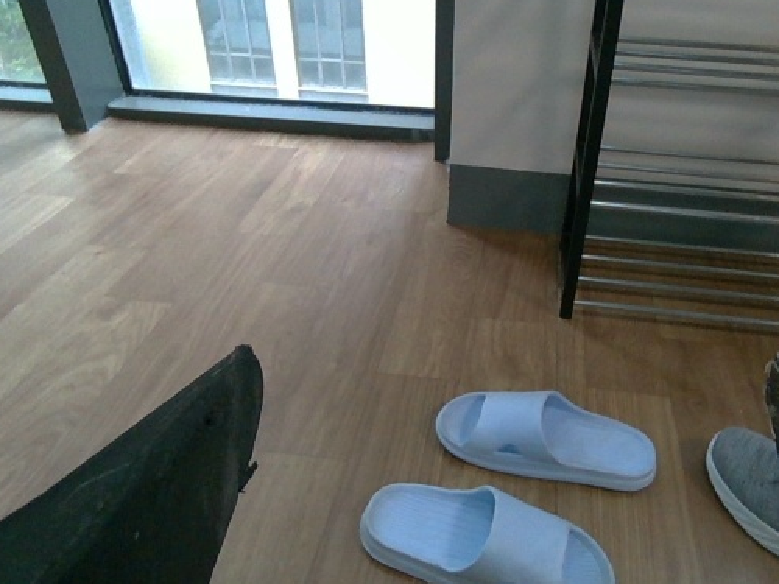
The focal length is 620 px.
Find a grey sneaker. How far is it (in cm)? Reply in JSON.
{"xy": [742, 458], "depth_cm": 63.5}
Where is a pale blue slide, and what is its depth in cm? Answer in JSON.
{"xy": [479, 544], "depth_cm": 54.7}
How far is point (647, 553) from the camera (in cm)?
58.6
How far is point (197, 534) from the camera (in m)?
0.079
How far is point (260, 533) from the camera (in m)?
0.594
